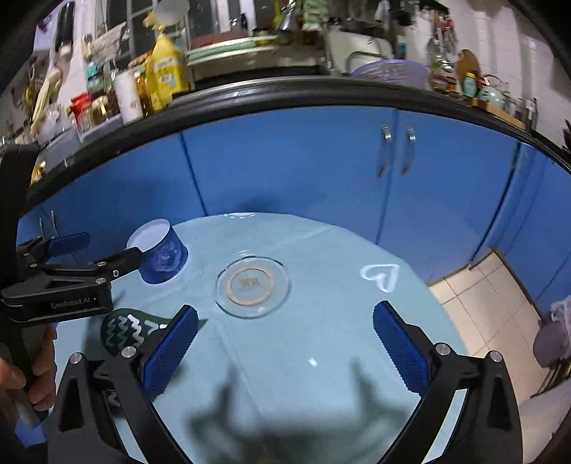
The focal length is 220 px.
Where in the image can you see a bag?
(551, 336)

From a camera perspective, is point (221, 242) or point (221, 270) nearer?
point (221, 270)

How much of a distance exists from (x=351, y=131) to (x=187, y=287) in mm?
345

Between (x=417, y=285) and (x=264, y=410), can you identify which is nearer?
(x=264, y=410)

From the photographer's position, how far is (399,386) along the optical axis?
0.455 ft

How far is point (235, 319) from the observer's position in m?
0.208

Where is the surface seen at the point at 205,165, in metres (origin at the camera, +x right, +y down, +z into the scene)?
(-0.125, -0.120, 0.313)

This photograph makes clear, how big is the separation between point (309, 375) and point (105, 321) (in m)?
0.262

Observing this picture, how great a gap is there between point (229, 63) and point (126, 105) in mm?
387

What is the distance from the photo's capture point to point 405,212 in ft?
1.584

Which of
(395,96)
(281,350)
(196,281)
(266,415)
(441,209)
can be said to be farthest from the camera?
(441,209)

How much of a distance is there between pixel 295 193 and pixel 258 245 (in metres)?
0.142

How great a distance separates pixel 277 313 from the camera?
0.212m

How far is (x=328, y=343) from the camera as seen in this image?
182 millimetres

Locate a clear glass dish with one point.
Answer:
(252, 286)

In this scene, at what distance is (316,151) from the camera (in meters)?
0.339

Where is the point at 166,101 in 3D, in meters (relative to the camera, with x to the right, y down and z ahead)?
(-0.349, -0.413, 0.476)

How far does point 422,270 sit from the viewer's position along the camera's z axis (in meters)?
0.715

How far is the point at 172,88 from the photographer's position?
1.481 feet
